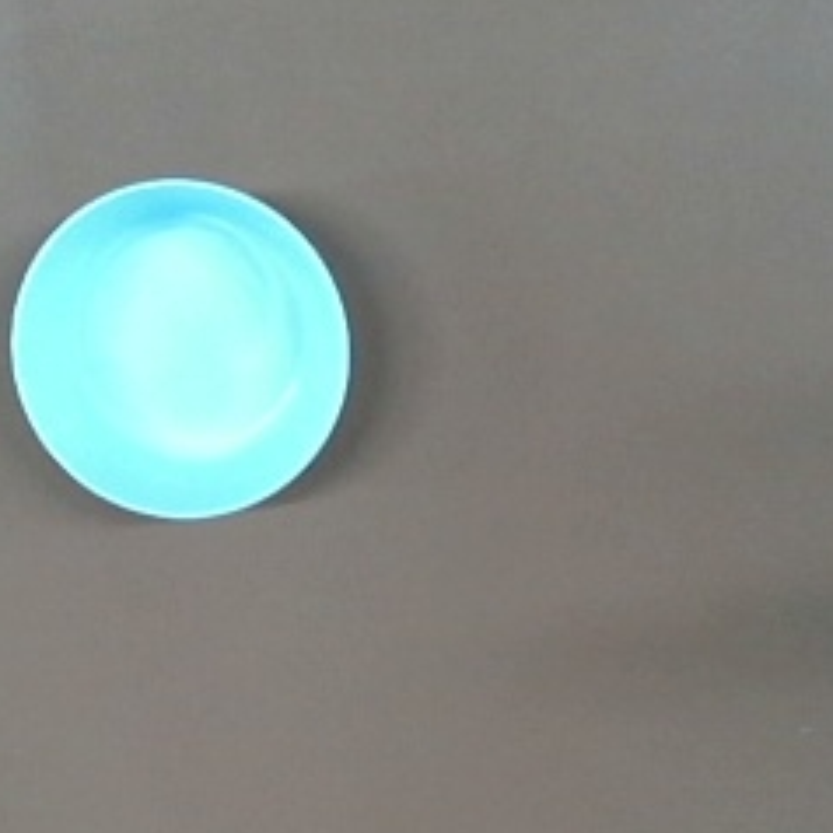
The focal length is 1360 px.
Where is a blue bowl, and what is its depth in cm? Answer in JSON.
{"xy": [183, 334], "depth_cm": 51.9}
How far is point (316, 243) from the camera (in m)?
0.512
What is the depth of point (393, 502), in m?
0.542
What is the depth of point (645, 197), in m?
0.506
